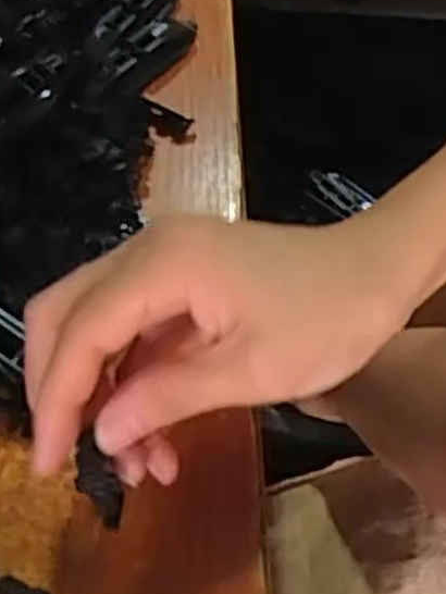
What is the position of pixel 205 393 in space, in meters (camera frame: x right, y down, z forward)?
(-0.006, 0.027, 0.251)

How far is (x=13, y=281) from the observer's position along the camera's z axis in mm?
319

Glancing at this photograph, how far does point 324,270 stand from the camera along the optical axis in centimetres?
24.7

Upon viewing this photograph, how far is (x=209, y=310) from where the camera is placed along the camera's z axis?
0.802 ft

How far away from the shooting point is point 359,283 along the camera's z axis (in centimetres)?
25.3

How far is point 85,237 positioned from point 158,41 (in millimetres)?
124

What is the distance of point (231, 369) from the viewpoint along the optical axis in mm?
246

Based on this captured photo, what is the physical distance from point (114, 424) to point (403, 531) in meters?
0.320

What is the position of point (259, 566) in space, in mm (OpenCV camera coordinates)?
(11, 86, 289)

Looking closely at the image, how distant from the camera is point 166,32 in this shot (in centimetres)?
39.9

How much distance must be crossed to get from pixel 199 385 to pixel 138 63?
0.670 feet

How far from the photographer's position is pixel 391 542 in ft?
1.733

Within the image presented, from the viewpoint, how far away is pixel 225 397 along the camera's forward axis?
0.250 metres

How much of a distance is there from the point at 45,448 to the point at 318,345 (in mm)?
85

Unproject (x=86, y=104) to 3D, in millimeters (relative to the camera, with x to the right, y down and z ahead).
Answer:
(-65, -91, 379)

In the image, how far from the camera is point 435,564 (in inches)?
19.90
